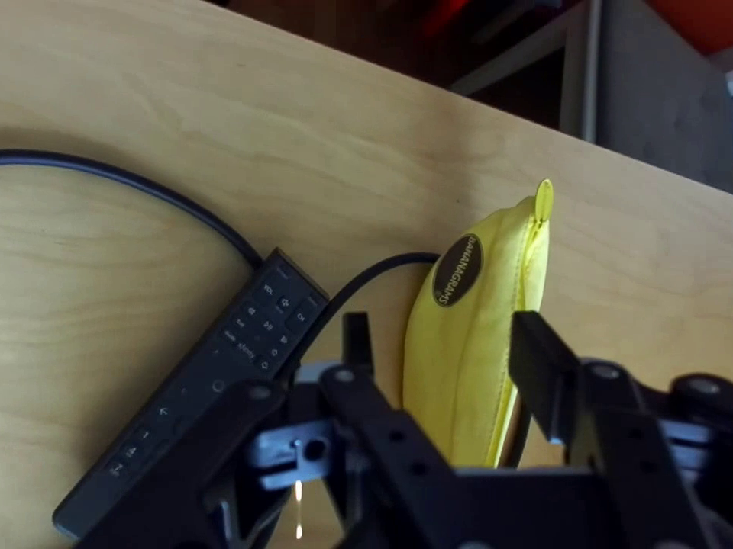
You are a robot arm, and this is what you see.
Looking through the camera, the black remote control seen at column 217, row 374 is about 29cm away.
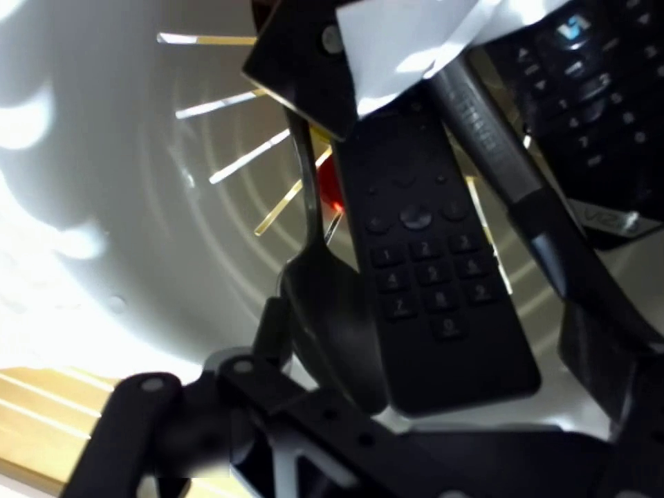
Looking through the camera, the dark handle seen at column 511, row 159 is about 16cm away.
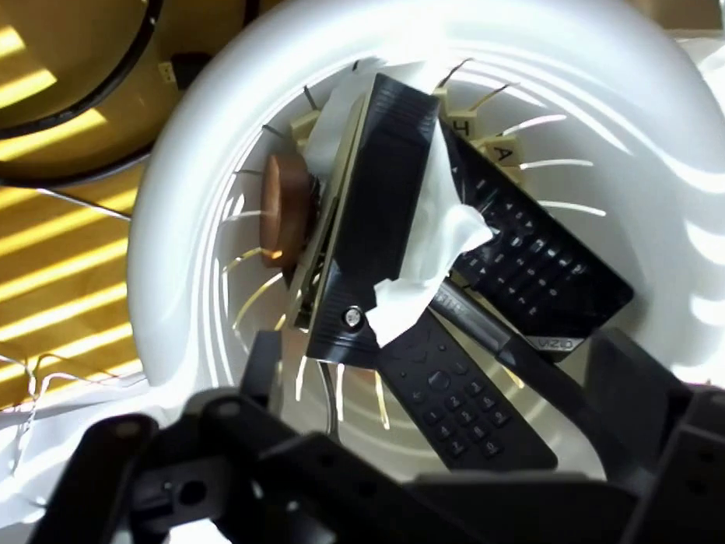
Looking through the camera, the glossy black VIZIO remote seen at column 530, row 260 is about 29cm away.
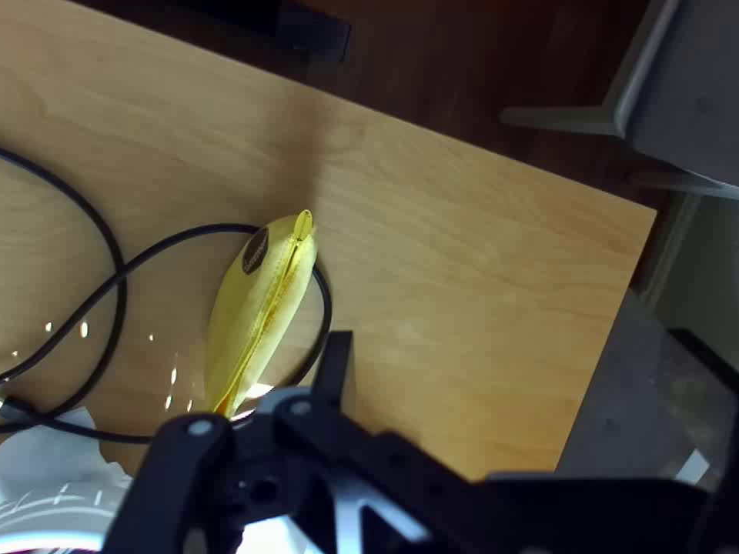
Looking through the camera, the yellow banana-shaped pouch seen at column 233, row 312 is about 51cm away.
